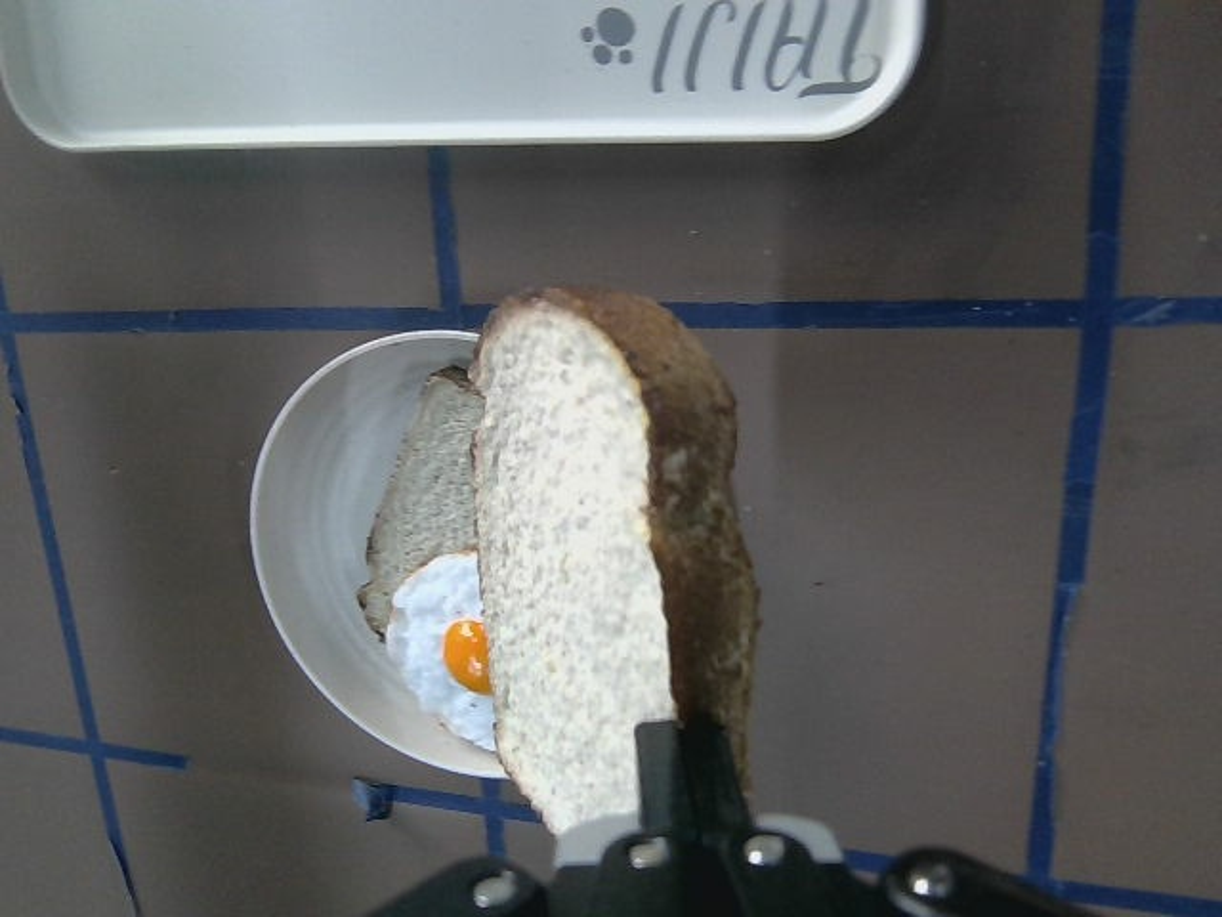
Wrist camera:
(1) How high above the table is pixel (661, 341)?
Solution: 18.3 cm
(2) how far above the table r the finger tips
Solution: 20.6 cm
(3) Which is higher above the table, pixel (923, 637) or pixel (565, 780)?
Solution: pixel (565, 780)
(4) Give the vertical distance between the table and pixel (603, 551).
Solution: 19.7 cm
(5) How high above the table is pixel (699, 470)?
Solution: 19.7 cm
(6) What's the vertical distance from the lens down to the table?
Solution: 34.3 cm
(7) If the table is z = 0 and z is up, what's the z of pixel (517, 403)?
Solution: 17.4 cm
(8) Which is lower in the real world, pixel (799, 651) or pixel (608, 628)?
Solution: pixel (799, 651)
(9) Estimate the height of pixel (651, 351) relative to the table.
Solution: 18.8 cm
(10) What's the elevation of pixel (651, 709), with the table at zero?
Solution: 21.1 cm
